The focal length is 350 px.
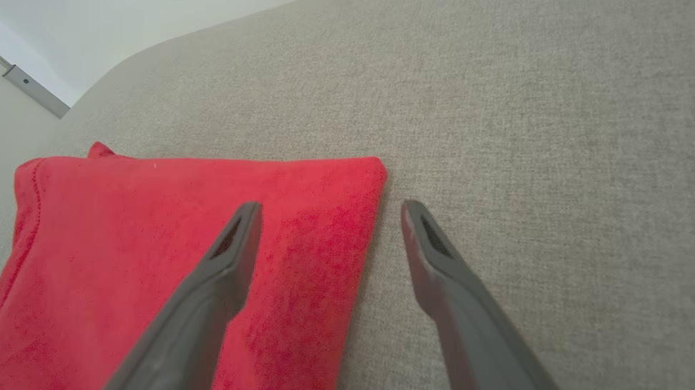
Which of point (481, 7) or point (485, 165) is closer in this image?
point (485, 165)

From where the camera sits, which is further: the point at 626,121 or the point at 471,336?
the point at 626,121

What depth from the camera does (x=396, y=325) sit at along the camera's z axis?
111mm

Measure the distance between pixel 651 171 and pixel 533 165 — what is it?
0.104 feet

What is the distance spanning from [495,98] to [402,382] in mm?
107

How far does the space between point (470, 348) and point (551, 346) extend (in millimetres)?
39

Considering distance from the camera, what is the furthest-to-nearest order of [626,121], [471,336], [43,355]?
[43,355] → [626,121] → [471,336]

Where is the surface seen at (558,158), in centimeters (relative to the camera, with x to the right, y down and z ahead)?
(6.9, -1.2, 11.5)

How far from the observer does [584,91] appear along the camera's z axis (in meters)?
0.124

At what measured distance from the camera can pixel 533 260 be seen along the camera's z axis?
10.2cm

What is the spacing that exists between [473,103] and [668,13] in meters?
0.082

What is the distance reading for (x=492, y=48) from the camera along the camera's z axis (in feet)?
0.504

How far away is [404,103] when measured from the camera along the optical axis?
0.156m

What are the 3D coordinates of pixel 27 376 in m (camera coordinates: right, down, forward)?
(-0.141, 0.081, 0.151)

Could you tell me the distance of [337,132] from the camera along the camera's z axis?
0.532ft

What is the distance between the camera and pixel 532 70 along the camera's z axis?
13.9 cm

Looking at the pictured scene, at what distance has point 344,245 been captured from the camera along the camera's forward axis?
0.425 feet

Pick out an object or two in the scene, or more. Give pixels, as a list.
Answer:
- red garment [171, 261]
